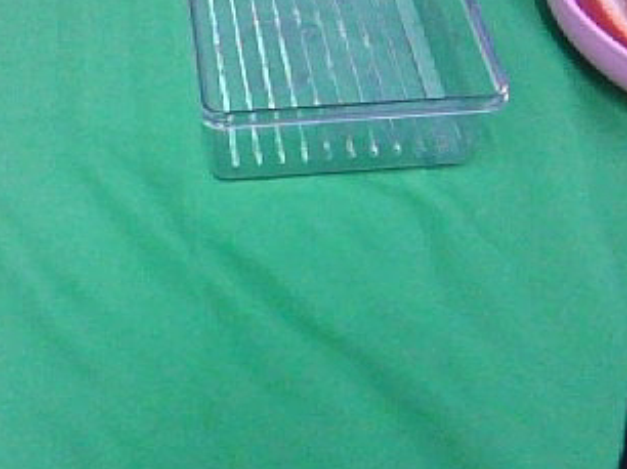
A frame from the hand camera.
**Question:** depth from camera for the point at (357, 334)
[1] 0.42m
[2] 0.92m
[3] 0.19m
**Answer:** [1] 0.42m

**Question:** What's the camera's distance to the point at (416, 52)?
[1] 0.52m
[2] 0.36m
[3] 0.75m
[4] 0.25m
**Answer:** [1] 0.52m

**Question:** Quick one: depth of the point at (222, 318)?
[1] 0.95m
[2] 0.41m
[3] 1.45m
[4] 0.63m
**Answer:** [2] 0.41m

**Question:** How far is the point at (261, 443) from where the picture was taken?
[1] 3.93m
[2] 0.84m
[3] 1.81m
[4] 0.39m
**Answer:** [4] 0.39m

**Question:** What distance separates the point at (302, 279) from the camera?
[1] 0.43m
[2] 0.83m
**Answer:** [1] 0.43m

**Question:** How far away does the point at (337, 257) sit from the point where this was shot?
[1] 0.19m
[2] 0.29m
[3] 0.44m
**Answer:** [3] 0.44m

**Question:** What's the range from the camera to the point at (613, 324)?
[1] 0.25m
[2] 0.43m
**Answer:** [2] 0.43m

